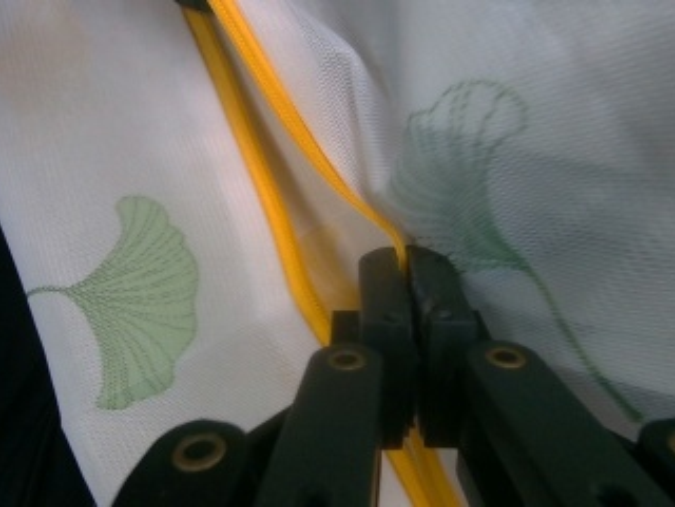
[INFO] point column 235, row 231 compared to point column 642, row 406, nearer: point column 642, row 406
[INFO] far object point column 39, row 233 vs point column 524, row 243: point column 39, row 233
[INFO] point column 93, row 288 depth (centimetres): 13.3
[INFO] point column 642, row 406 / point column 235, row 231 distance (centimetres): 9.7
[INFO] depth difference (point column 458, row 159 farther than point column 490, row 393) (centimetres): 2.4
